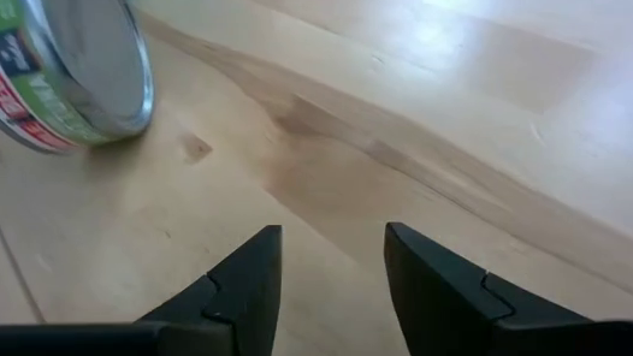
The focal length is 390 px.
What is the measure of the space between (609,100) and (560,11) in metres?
0.06

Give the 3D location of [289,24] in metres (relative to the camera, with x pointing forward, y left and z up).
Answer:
(0.214, 0.015, 0.084)

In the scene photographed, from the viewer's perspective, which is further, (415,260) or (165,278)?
(165,278)

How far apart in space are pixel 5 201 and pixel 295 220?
136mm

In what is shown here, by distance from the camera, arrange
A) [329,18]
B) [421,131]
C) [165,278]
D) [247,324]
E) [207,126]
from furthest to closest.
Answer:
[329,18], [207,126], [421,131], [165,278], [247,324]

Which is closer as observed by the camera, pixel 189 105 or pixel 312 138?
pixel 312 138

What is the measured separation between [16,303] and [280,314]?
99 mm

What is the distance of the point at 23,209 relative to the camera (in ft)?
0.54

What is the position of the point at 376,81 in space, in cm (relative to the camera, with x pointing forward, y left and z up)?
(17.3, -2.6, 4.3)

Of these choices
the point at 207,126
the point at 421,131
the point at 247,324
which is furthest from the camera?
the point at 207,126

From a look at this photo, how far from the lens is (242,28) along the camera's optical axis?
0.22m

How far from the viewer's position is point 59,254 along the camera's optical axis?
14.5 cm

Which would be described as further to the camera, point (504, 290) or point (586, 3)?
point (586, 3)

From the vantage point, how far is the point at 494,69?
165 millimetres

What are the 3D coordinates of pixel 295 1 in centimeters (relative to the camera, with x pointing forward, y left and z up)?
(22.9, 1.3, 10.3)

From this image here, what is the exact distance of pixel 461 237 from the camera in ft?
0.40

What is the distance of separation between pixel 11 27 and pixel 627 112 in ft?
0.68

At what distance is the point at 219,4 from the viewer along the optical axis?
244 mm

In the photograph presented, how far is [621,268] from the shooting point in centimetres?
10.9

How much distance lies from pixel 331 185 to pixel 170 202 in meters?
0.06

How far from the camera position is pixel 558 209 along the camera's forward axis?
12.3cm

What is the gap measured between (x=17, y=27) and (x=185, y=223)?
0.268 feet

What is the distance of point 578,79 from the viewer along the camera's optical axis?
153 mm
